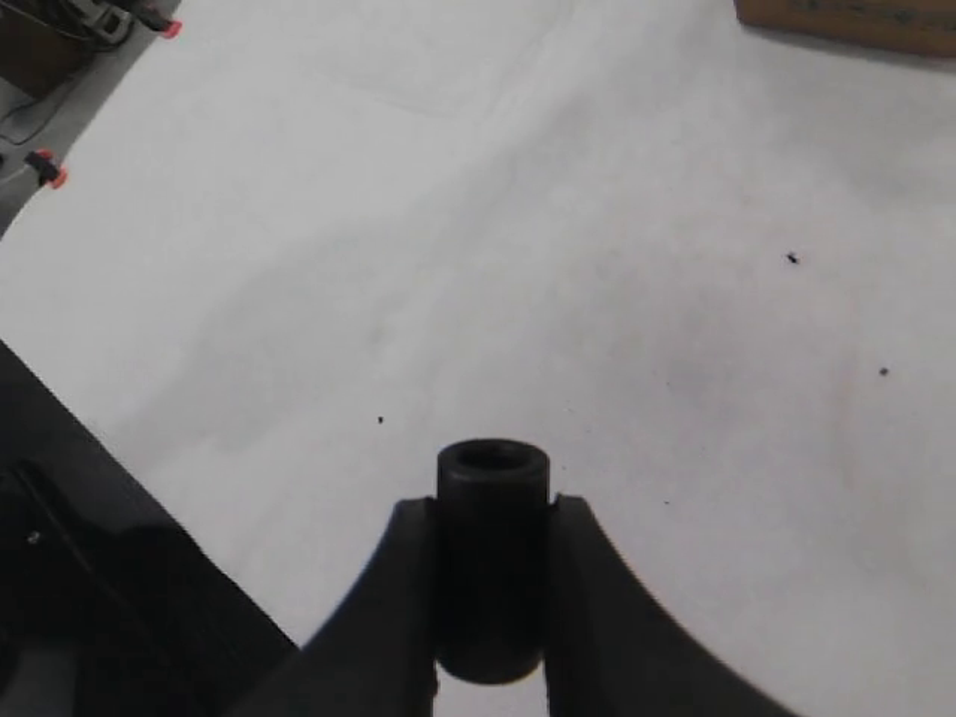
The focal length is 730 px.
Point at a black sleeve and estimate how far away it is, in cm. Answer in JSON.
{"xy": [492, 568], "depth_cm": 10.5}
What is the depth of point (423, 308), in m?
0.44
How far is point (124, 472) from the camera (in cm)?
48.4
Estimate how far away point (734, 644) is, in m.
0.30
